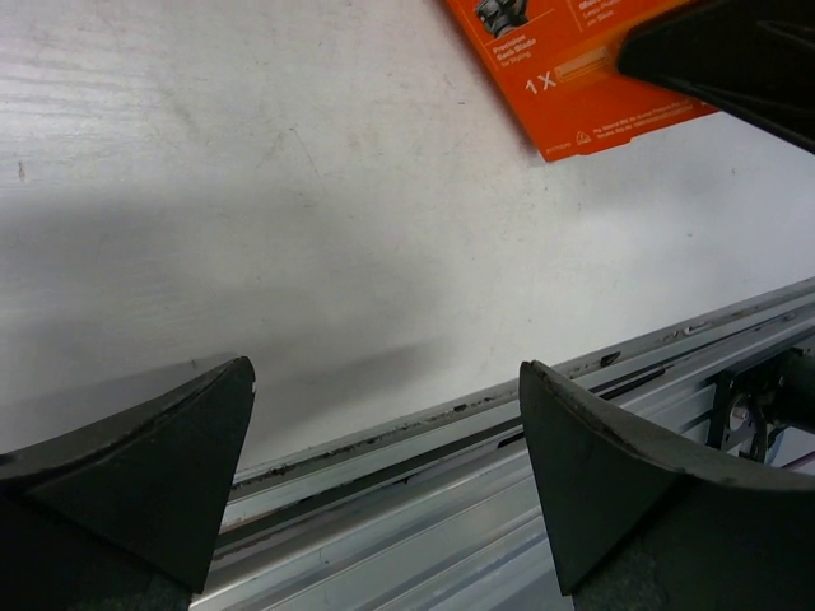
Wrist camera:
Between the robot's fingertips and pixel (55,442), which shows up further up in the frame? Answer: The robot's fingertips are further up in the frame.
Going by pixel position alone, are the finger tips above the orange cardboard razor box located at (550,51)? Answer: No.
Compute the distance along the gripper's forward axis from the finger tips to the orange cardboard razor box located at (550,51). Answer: Ignoring sideways offset, the orange cardboard razor box located at (550,51) is ahead of the fingertips along the tool axis by 9.3cm.
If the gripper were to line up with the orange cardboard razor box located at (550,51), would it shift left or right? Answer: The lateral correction needed for the orange cardboard razor box located at (550,51) is to the right.
